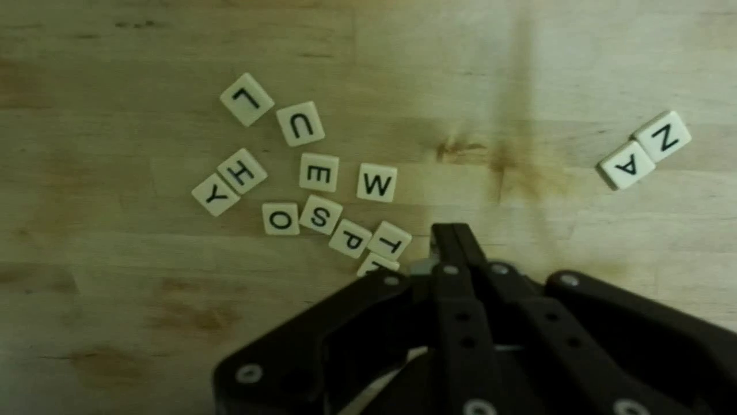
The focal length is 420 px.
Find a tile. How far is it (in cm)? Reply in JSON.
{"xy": [297, 117], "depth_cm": 20.0}
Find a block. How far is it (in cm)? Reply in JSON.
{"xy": [246, 100], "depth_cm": 19.7}
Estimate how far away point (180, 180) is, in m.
0.222
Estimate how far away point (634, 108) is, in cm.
19.5
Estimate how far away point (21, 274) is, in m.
0.257
